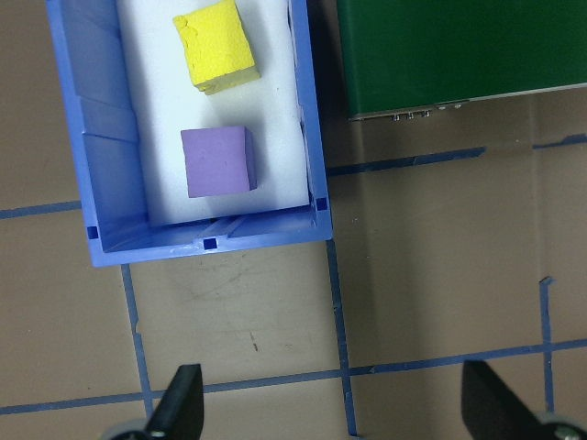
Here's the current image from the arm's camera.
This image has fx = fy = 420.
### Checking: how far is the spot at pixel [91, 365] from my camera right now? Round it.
51 cm

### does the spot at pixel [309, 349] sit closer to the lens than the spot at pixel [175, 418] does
no

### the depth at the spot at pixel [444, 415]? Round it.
52 cm

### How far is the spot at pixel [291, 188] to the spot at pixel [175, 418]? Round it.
36 cm

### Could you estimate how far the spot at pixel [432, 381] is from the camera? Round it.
51 cm

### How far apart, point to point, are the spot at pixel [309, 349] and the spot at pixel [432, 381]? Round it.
15 cm

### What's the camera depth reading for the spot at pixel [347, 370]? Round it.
51 cm

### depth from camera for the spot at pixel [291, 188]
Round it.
46 cm

